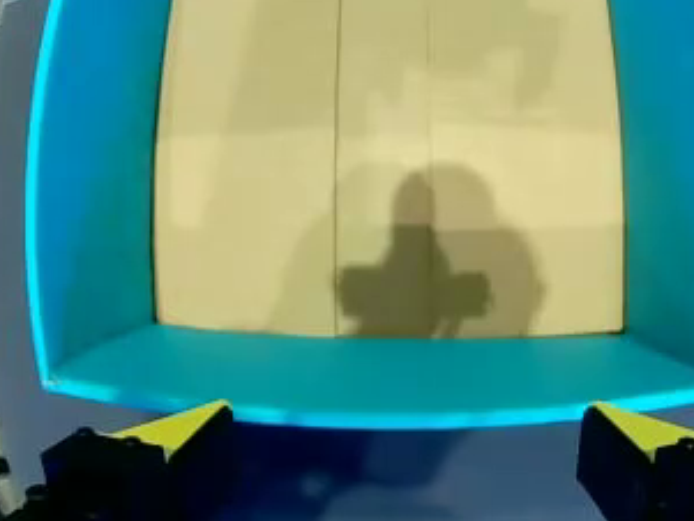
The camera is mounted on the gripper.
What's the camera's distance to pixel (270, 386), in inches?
9.7 in.
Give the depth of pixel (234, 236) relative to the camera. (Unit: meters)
The depth is 0.351 m.
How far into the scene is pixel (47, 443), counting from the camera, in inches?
About 15.8 in.
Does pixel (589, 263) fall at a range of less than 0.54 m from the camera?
yes
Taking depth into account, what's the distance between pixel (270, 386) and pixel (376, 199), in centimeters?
About 15.3 cm apart.
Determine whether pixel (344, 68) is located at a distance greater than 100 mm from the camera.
yes
